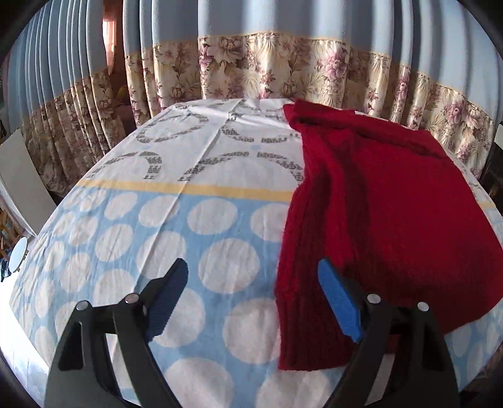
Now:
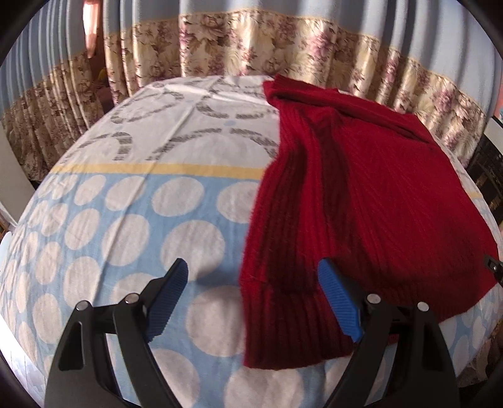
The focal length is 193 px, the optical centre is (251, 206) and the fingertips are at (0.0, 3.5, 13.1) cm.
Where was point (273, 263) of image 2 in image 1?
[304, 277]
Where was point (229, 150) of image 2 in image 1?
[258, 173]
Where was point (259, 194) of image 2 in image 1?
[289, 215]
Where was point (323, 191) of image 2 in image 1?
[345, 210]
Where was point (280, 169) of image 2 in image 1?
[306, 191]
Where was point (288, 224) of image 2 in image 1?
[316, 242]
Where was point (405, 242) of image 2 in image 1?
[420, 255]
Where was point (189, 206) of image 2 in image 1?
[223, 225]
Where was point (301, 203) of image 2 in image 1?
[327, 223]
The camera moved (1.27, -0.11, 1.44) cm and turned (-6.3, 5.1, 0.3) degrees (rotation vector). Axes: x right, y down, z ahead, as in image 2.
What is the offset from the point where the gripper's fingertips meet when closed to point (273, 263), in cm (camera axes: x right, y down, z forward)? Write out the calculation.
Match in image 1: (304, 277)
Lens distortion: too large to triangulate
Depth by eye ≈ 12.2 cm
Right of the camera ≈ 1.4 cm
Down from the camera ≈ 3.8 cm
From the fingertips = (right, down, depth) − fingertips = (1.4, 3.8, 12.2) − (0.0, 3.5, 13.1) = (1.4, 0.3, -0.9) cm
Would closing now pinch that exact spot? yes
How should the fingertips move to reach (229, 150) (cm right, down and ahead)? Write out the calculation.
Match in image 1: (258, 173)
Lens distortion: small
Without the rotation = (258, 173) rotated by (6.3, -5.1, -0.3) degrees = (241, 151)
Parallax in x = 241 − 229 = 12 px
Pixels from centre = 241 − 251 = -10 px
Depth = (focal length × move right − pixels from centre × move ahead) / parallax = (193 × 1.27 − (-10) × 1.44) / 12 = (245.11 − (-14.4)) / 12 = 259.51 / 12 = 21.6 cm
Right of the camera ≈ -2.6 cm
Down from the camera ≈ -6.5 cm
From the fingertips = (right, down, depth) − fingertips = (-2.6, -6.5, 21.6) − (0.0, 3.5, 13.1) = (-2.6, -10.0, 8.5) cm
Would closing now pinch that exact spot? no
